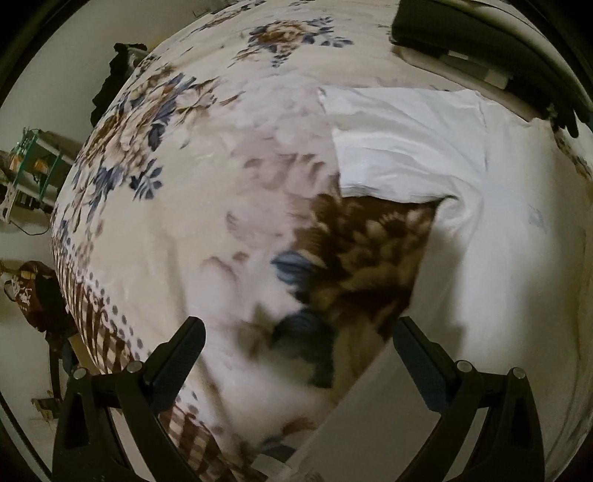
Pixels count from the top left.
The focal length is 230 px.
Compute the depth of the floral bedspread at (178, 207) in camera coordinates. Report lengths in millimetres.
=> 197 millimetres
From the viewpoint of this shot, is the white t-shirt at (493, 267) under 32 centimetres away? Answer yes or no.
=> Yes
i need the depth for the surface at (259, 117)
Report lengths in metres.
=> 0.205 metres
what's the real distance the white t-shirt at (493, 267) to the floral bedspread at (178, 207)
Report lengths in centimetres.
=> 28.6 centimetres
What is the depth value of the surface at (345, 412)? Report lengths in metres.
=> 0.132 metres
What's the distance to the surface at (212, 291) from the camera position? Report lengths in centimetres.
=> 17.1 centimetres
